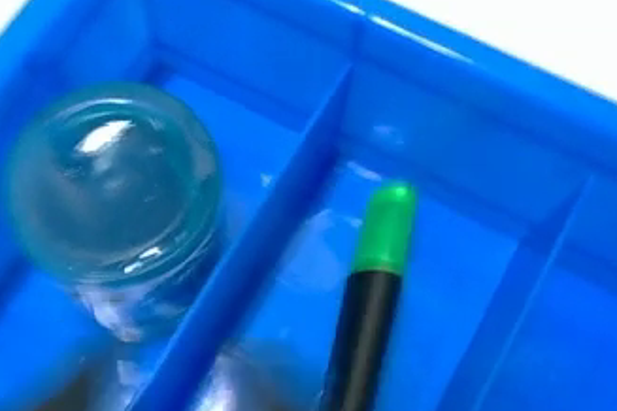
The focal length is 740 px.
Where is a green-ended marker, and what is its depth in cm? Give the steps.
Location: (380, 257)
Edges: (339, 310), (391, 322)
Apparent size = √((391 − 339)² + (322 − 310)²) = 53 px
True size ≈ 1.8 cm
Distance = focal length × true size / apparent size = 740 × 1.8 / 53 = 25.1 cm
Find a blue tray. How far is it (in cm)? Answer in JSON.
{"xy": [612, 310], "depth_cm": 26.6}
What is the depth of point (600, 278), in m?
0.265
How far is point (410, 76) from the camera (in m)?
0.229
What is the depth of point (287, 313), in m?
0.272
